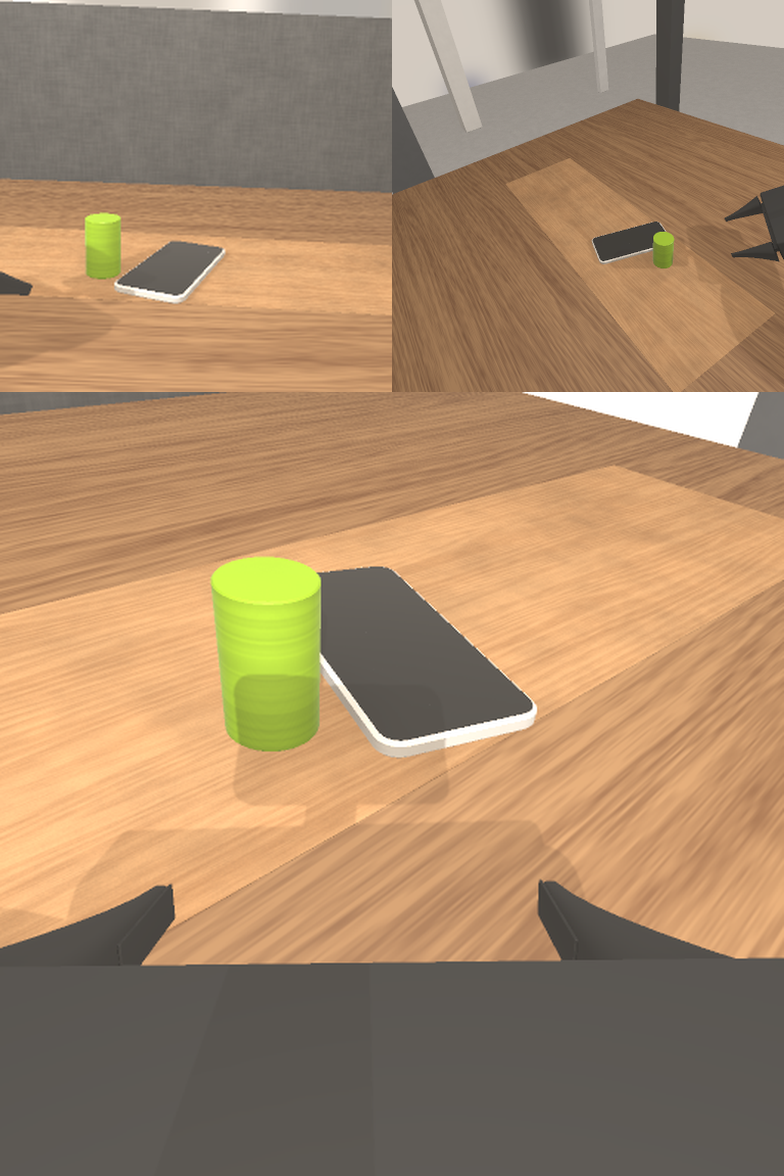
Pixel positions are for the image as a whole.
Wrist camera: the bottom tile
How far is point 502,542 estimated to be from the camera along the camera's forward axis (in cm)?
44.2

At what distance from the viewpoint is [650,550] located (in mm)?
454

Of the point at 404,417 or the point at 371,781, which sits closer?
the point at 371,781

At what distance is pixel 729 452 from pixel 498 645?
54.9 cm

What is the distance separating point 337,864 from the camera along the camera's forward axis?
8.43 inches

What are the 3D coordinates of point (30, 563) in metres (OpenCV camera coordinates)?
(-0.198, -0.121, 0.361)

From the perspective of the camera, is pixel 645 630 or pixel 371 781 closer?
pixel 371 781

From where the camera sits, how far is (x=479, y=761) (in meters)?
0.261

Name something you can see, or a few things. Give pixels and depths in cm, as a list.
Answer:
- phone (410,667): 29.4 cm
- cylinder (268,651): 22.5 cm

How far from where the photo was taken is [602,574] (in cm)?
41.4

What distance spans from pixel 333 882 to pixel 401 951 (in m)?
0.032

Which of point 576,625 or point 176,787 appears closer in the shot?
point 176,787

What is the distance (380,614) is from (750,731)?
0.180 meters

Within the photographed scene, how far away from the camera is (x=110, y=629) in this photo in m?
0.314

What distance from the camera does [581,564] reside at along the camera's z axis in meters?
0.424

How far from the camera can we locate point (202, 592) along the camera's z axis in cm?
35.0

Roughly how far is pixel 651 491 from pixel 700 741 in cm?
36.9

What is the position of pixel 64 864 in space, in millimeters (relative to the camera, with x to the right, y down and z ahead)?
(-101, 25, 204)
